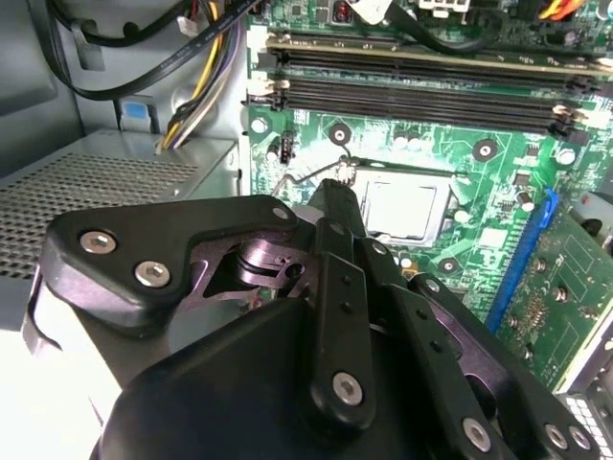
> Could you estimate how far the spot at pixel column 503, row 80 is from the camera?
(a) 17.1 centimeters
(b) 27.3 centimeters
a
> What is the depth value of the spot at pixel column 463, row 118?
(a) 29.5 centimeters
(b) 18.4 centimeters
b
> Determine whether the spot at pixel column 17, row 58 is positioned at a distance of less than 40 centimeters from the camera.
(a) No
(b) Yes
b
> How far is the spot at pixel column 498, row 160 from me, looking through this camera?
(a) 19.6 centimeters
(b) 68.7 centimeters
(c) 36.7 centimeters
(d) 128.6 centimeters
a
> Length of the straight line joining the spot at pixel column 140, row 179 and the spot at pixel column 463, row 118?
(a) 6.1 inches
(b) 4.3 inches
a
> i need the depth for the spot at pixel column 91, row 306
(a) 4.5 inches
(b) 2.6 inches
b
